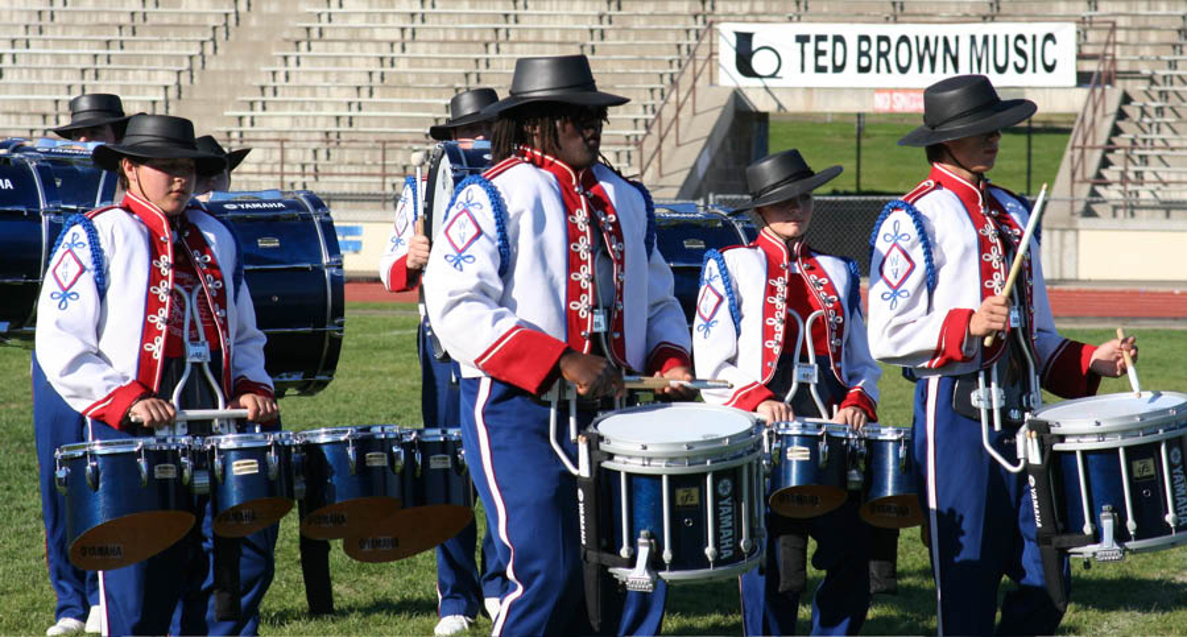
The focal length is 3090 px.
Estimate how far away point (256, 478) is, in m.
8.54
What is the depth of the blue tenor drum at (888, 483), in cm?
932.8
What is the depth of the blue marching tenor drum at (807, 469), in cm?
925.0
